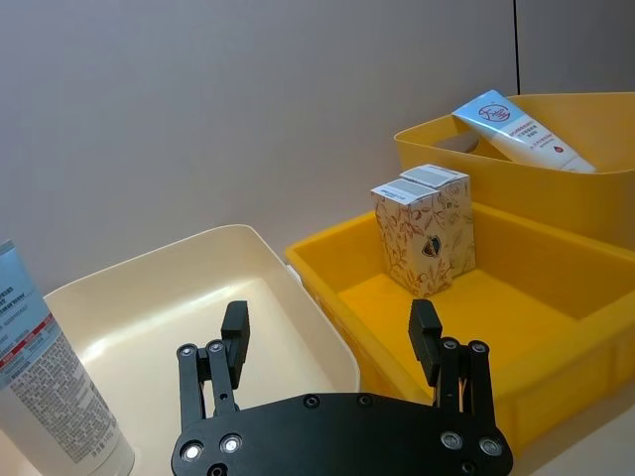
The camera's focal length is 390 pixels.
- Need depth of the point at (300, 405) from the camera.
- 12.4 centimetres
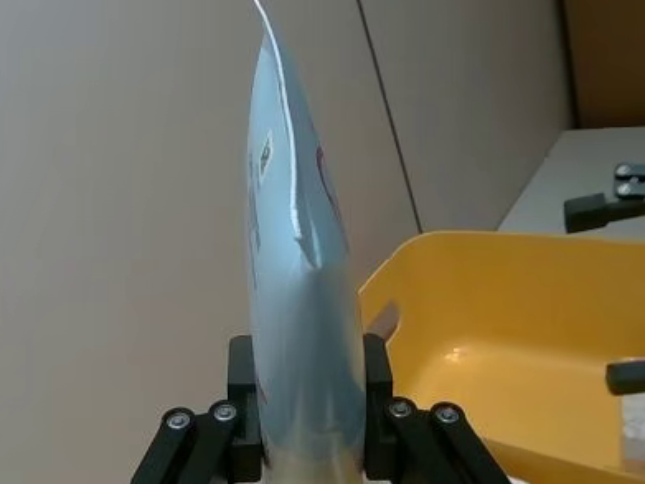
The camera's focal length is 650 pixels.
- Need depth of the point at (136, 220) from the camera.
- 36.4 centimetres
